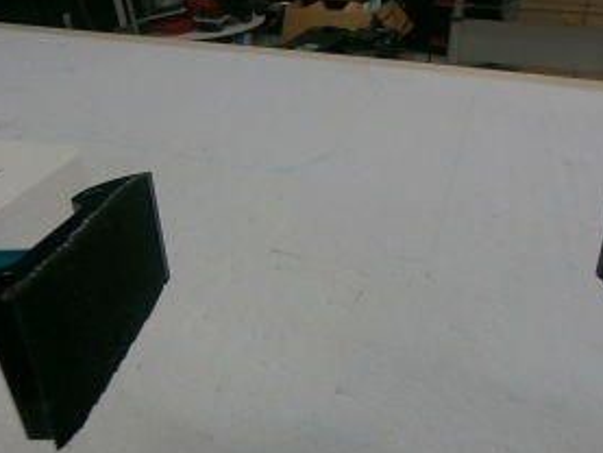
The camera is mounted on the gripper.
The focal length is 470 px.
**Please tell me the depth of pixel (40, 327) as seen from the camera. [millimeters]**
Approx. 61mm.

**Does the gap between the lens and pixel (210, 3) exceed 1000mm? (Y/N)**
Y.

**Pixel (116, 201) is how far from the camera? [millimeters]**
Approx. 79mm.

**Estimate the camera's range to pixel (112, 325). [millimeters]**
Approx. 77mm.

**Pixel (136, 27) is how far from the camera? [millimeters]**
Approx. 2424mm.

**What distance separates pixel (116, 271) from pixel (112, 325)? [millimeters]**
Approx. 9mm.

